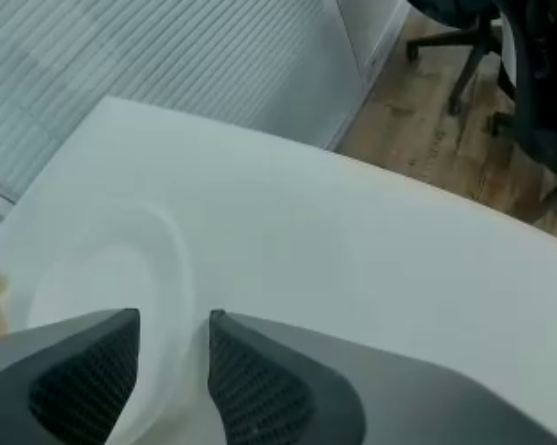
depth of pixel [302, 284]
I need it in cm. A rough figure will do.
11 cm
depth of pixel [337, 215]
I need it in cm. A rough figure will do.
12 cm
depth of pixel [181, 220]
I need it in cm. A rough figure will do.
15 cm
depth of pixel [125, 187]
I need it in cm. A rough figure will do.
19 cm
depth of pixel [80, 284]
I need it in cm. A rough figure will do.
16 cm
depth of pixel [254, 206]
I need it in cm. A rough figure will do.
14 cm
